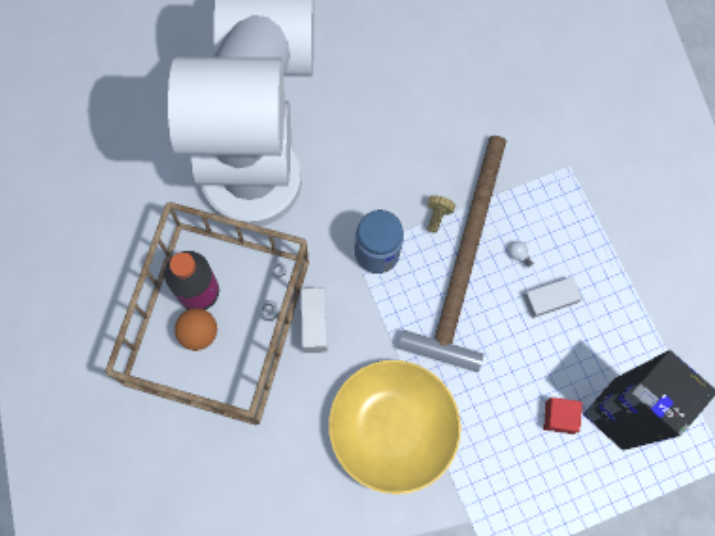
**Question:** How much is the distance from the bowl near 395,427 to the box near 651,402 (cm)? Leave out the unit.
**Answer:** 33.6

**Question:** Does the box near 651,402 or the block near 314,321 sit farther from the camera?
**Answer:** block

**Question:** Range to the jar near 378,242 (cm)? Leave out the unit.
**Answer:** 116.2

